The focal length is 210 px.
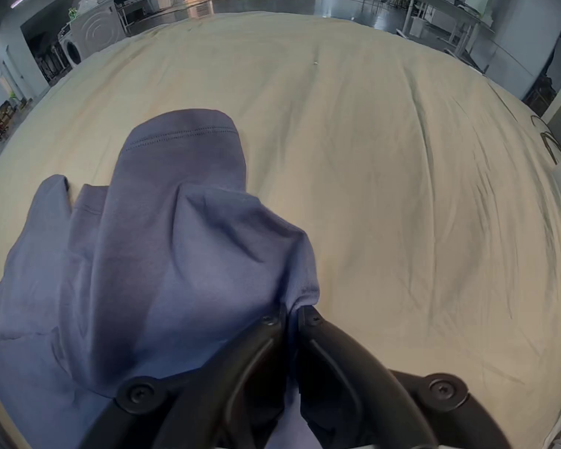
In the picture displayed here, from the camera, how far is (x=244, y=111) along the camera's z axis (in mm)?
161

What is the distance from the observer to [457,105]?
18.2cm

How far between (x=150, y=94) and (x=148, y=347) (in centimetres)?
25.4

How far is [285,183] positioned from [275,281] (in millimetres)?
61

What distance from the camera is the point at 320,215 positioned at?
0.122 meters

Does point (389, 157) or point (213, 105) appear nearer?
point (389, 157)

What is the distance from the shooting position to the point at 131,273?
0.355 feet

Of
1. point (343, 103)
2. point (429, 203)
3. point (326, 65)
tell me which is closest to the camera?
point (429, 203)

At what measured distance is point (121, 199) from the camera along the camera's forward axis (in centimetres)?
12.0

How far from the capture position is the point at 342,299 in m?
0.103

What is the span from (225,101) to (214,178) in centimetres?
9.2

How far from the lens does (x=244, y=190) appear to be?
129 millimetres

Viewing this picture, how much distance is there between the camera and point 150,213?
121 mm

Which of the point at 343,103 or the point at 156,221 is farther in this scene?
the point at 343,103

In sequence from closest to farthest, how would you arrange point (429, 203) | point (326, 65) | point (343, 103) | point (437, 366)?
point (437, 366)
point (429, 203)
point (343, 103)
point (326, 65)

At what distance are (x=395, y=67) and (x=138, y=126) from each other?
0.323 metres

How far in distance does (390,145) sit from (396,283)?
0.108 m

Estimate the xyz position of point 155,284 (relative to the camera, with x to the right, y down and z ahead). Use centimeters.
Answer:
(-7.5, 3.6, 10.9)

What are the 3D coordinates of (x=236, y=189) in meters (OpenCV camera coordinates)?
(-0.028, -0.022, 0.130)

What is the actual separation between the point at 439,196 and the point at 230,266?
0.502 ft

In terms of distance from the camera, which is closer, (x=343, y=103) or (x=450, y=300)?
(x=450, y=300)

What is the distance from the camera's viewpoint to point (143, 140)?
0.454ft

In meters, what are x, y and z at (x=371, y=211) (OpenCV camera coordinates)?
(0.057, -0.008, 0.123)
